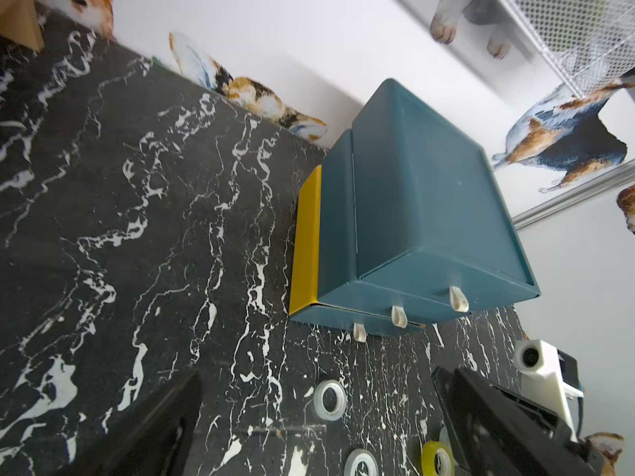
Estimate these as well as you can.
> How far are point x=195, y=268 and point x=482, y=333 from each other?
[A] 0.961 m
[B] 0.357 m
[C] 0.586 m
C
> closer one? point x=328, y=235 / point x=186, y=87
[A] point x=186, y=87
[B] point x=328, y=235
B
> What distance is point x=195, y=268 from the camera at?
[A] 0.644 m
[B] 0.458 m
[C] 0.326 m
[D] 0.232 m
C
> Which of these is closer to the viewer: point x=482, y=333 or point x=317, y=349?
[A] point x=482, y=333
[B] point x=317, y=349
B
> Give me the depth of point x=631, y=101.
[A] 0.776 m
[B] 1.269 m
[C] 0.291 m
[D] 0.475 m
D
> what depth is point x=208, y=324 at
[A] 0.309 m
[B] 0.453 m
A
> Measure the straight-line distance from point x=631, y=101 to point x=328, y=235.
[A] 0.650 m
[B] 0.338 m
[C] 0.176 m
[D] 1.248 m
A
